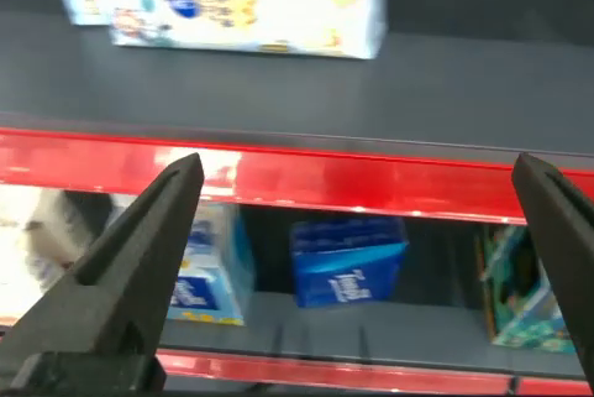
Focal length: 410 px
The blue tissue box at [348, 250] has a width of 129 millimetres.
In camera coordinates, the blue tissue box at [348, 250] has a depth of 471 millimetres.
